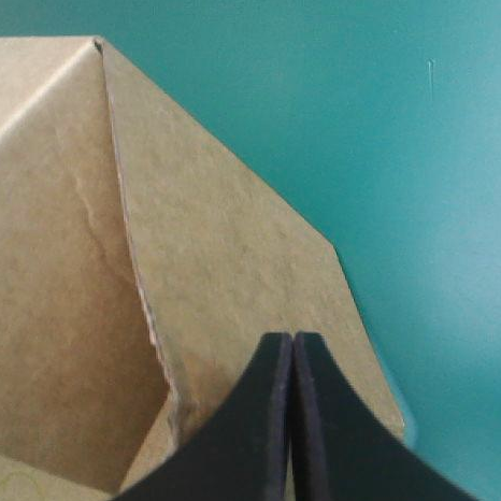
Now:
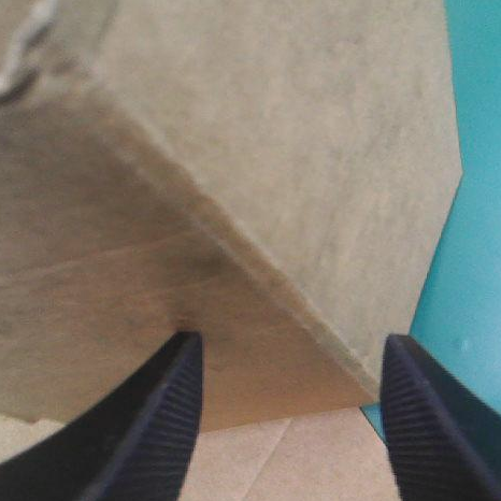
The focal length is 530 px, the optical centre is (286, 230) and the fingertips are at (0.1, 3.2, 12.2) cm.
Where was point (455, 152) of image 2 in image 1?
[320, 239]
